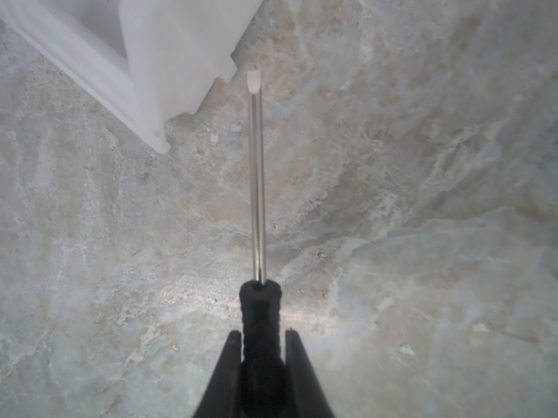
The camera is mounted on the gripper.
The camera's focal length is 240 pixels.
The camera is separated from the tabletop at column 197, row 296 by 6.5 inches.
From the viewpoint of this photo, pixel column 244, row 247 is 6.2 inches away.
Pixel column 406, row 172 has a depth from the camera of 5.5 inches.
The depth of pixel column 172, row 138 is 6.2 inches.
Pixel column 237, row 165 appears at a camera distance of 6.0 inches.
